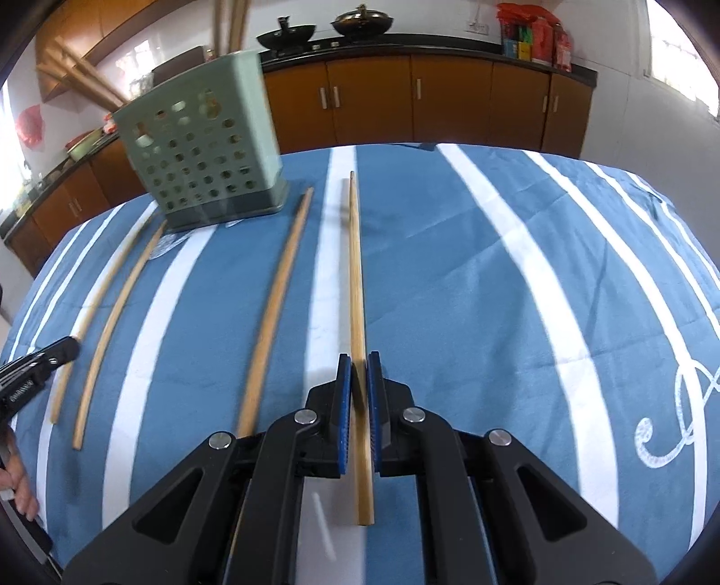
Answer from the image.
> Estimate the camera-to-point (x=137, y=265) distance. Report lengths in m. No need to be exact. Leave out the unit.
0.20
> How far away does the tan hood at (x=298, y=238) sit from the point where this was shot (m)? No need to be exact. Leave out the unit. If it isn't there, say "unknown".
unknown
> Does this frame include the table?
Yes
